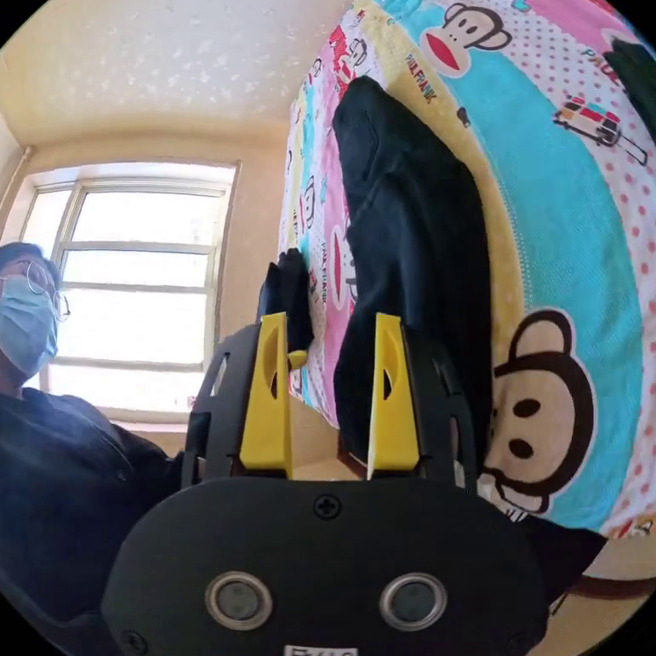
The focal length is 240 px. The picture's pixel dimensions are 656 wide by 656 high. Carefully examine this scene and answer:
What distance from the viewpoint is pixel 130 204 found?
1182mm

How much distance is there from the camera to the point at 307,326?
58.0 centimetres

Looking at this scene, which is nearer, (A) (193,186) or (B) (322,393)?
(B) (322,393)

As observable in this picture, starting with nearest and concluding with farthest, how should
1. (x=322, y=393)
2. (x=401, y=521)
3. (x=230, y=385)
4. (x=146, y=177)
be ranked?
(x=401, y=521)
(x=230, y=385)
(x=322, y=393)
(x=146, y=177)

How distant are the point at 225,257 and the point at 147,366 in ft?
2.684

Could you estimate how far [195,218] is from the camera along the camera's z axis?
1.378 metres

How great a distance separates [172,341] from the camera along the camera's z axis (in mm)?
1287

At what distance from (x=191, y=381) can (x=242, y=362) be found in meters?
1.480

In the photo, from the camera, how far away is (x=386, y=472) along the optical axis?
0.061m

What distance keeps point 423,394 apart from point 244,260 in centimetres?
134.5

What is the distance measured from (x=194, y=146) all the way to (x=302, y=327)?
1.530 metres

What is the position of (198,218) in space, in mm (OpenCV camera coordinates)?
(-881, -742, 1387)

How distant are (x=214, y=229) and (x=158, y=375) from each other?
100.7 cm

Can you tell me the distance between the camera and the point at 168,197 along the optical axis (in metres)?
1.300

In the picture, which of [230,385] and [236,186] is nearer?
[230,385]

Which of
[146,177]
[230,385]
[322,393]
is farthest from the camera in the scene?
[146,177]

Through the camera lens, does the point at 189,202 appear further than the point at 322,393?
Yes

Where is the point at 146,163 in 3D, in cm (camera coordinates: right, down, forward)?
(-118.0, -105.8, 105.7)

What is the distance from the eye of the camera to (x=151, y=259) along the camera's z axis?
1244 millimetres

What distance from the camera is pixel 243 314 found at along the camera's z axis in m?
1.256

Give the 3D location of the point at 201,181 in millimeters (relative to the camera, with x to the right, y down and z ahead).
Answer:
(-884, -1012, 1341)

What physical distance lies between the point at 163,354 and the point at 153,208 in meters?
1.000

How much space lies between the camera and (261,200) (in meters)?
1.296
